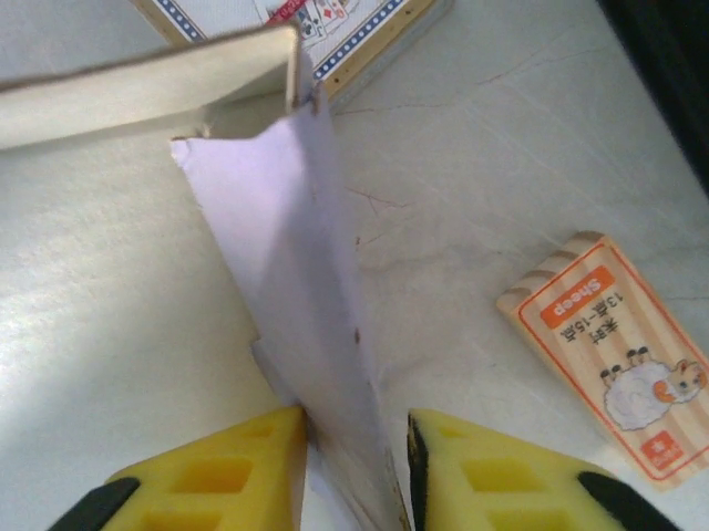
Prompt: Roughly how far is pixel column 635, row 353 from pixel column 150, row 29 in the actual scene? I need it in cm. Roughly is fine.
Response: 14

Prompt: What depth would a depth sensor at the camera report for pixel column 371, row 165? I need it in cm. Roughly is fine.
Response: 11

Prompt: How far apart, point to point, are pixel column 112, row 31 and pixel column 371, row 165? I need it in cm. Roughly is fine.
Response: 8

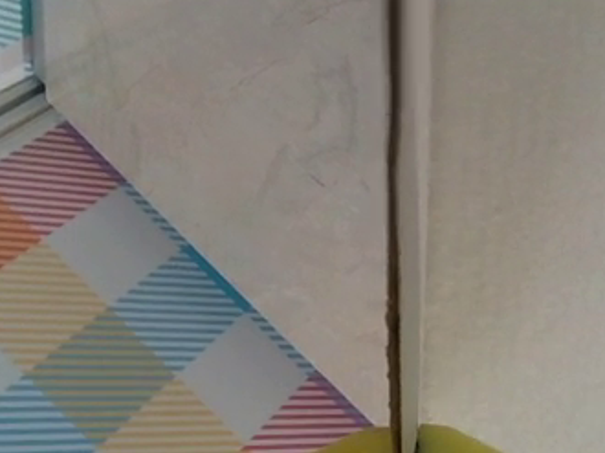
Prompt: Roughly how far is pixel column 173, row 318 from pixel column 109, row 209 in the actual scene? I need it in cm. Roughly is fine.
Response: 12

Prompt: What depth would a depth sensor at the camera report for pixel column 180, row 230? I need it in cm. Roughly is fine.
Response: 66

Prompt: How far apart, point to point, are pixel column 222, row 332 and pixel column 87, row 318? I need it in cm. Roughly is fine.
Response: 12

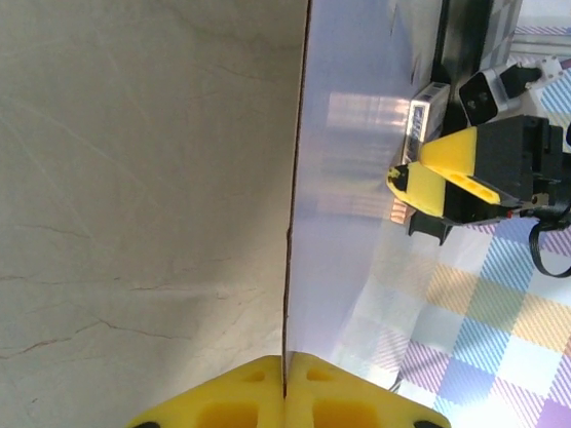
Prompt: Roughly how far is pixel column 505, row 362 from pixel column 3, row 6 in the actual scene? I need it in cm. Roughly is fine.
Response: 91

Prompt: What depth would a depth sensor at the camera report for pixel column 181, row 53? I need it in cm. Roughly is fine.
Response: 15

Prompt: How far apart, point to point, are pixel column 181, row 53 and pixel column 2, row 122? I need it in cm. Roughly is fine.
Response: 7

